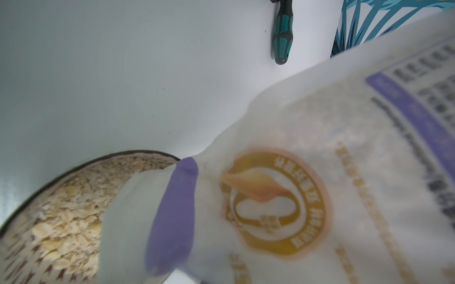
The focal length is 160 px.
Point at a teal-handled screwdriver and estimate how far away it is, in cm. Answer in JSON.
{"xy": [282, 40], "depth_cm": 25.0}
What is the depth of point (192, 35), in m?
0.16
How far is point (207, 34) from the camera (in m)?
0.17
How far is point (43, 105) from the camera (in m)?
0.10
